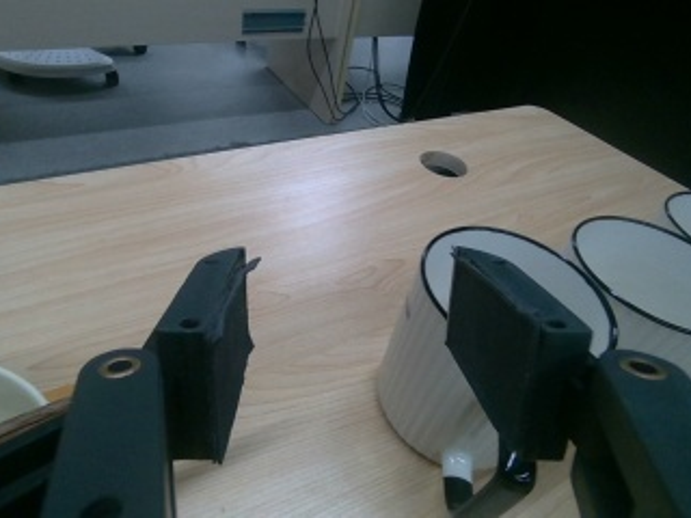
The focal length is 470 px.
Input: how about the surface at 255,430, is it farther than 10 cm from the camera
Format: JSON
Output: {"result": true}
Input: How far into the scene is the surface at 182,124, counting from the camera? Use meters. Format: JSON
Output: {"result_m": 1.596}
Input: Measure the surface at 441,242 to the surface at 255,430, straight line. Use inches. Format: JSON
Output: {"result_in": 5.3}
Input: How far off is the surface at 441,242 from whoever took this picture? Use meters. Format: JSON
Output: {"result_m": 0.234}
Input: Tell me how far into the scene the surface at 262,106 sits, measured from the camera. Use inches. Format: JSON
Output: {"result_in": 70.4}
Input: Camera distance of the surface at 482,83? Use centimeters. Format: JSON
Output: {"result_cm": 155.4}
